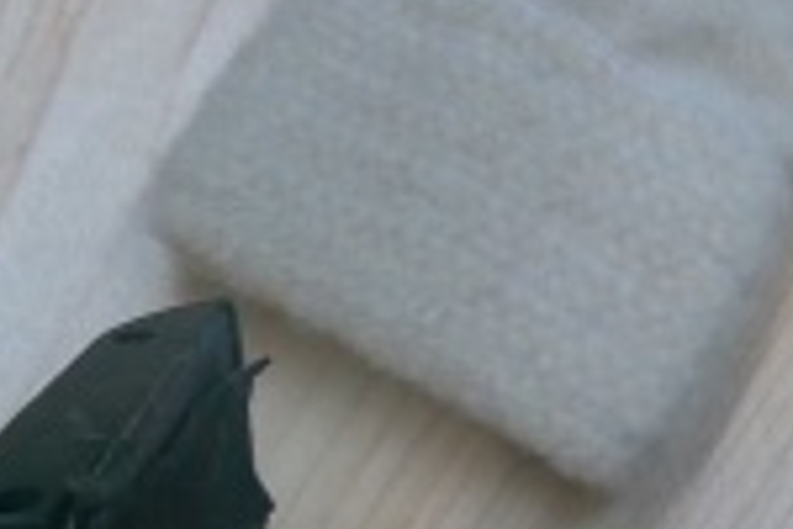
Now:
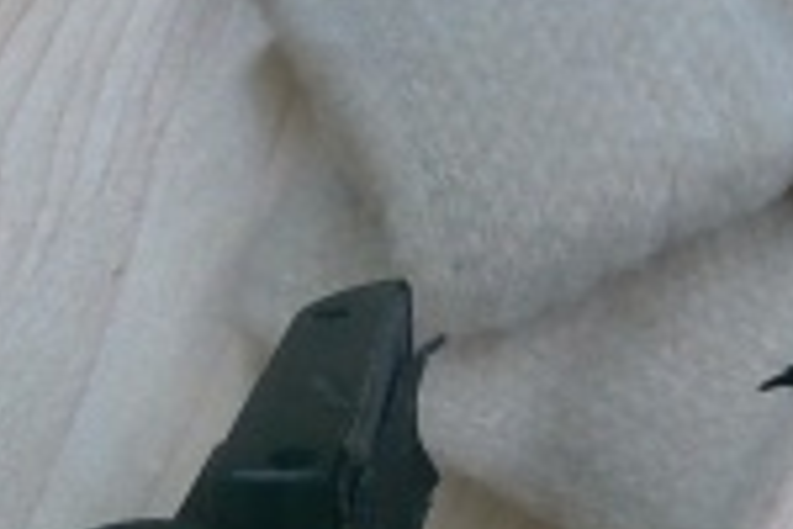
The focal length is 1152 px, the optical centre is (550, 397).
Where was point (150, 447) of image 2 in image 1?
[42, 324]
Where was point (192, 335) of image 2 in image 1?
[96, 216]
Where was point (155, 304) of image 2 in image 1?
[60, 183]
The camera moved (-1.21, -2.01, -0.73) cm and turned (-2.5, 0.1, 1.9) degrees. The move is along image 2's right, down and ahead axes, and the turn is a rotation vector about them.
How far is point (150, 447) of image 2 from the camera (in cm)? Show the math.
In image 1: (42, 324)
Lens distortion: small
Without the rotation = (42, 324) rotated by (2.5, -0.1, -1.9) degrees = (35, 290)
Disparity in y = 290 - 447 = -157 px
Pixels from centre = 290 - 397 = -107 px
Depth = (focal length * move down - pixels from centre * move ahead) / disparity = (1152 * (-2.01) - (-107) * (-0.73)) / (-157) = (-2315.52 - 78.11) / (-157) = -2393.63 / (-157) = 15.2 cm
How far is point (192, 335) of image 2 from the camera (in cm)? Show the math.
In image 1: (96, 216)
Lens distortion: small
Without the rotation = (96, 216) rotated by (2.5, -0.1, -1.9) degrees = (84, 179)
Disparity in y = 179 - 335 = -156 px
Pixels from centre = 179 - 397 = -218 px
Depth = (focal length * move down - pixels from centre * move ahead) / disparity = (1152 * (-2.01) - (-218) * (-0.73)) / (-156) = (-2315.52 - 159.14) / (-156) = -2474.66 / (-156) = 15.9 cm
